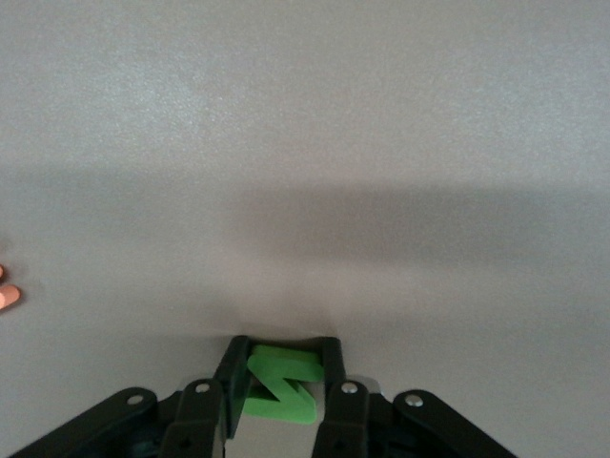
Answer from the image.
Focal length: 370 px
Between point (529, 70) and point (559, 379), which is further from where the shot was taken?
point (559, 379)
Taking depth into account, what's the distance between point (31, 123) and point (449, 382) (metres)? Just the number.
0.200
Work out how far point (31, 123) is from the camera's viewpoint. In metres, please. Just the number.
0.141
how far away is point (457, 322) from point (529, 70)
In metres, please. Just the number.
0.101
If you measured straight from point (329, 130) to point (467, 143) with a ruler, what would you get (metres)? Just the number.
0.053
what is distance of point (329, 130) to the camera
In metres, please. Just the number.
0.139
